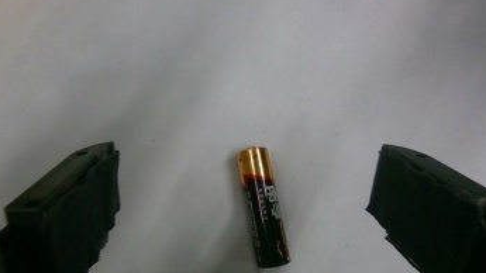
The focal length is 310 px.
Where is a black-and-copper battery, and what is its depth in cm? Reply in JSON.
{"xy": [262, 207], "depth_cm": 12.2}
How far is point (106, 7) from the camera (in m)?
0.152
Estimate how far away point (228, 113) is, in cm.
14.5
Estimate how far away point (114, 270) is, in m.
0.125
